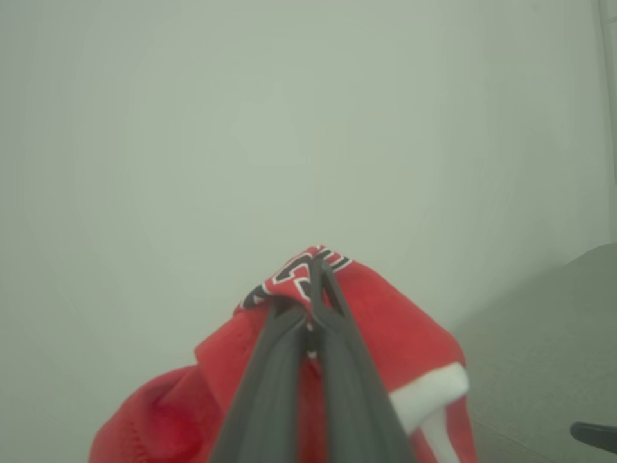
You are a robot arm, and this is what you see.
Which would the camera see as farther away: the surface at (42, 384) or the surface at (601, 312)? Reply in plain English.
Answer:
Probably the surface at (601, 312).
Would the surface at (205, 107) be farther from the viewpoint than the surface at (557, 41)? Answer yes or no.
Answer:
No
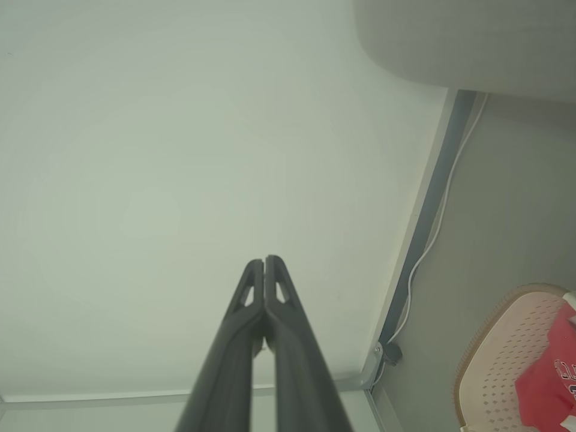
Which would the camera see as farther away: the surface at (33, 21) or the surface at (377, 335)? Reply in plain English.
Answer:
Probably the surface at (377, 335).
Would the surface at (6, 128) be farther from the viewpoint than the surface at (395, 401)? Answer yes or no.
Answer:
No
